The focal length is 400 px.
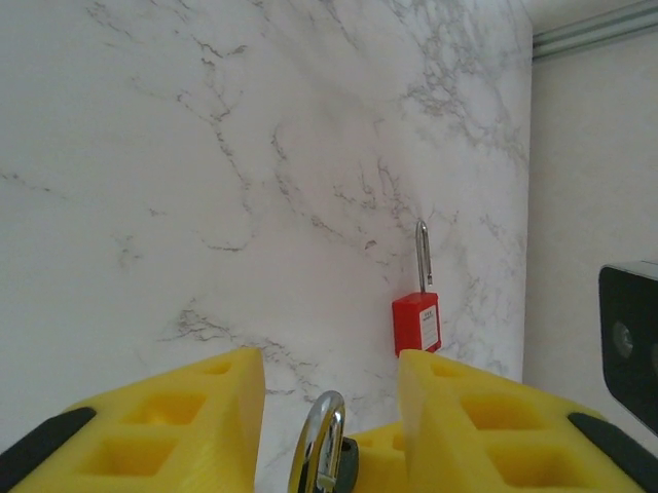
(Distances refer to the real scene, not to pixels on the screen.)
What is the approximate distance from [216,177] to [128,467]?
14.4 cm

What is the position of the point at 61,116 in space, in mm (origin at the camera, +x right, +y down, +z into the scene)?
(-93, -45, 139)

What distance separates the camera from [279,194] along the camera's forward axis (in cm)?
21.8

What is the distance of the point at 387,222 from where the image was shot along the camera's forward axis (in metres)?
0.301

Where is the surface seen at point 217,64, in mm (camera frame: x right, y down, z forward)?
(-52, -85, 188)

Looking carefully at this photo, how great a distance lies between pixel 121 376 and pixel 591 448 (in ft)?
0.507

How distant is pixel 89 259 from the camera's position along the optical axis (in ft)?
0.479

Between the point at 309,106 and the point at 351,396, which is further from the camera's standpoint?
the point at 351,396

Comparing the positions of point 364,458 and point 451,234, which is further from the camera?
point 451,234

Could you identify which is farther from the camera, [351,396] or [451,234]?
[451,234]

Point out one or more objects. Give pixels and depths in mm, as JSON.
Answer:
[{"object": "red padlock", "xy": [416, 323], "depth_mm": 298}]

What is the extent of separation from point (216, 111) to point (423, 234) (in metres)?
0.208

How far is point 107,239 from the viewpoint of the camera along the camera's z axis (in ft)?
0.496

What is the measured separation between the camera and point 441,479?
6.2 centimetres

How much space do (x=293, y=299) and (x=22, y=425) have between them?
12.9cm

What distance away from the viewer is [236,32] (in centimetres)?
19.6

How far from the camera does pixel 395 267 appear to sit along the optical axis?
311 mm

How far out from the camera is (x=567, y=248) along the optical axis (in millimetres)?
616
